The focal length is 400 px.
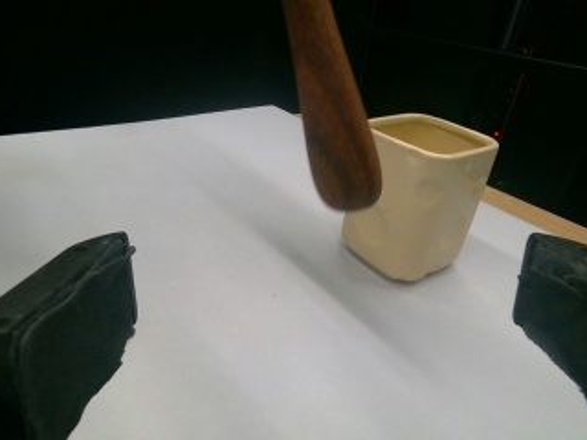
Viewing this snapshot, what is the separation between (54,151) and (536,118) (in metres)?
1.845

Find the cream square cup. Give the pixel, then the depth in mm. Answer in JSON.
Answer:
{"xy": [419, 195], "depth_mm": 269}

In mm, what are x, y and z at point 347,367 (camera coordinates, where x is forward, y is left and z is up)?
(240, -32, -89)

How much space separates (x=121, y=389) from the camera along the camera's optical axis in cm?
21.3

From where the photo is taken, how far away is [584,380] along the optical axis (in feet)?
0.236

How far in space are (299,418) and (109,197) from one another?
11.20 inches

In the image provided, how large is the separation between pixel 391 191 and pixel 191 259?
0.532 ft

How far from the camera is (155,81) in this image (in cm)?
78.6

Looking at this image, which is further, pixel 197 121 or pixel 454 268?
pixel 197 121

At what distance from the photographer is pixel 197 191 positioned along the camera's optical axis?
41.4 centimetres

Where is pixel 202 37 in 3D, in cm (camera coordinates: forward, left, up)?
(81.5, 18.7, 37.5)

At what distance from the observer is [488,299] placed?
30.9cm

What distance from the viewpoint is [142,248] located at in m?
0.322

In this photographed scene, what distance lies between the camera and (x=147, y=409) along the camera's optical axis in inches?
8.06

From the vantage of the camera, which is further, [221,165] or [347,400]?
[221,165]

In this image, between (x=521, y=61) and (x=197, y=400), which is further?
(x=521, y=61)

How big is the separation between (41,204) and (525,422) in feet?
1.338

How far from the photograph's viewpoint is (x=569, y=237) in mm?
428
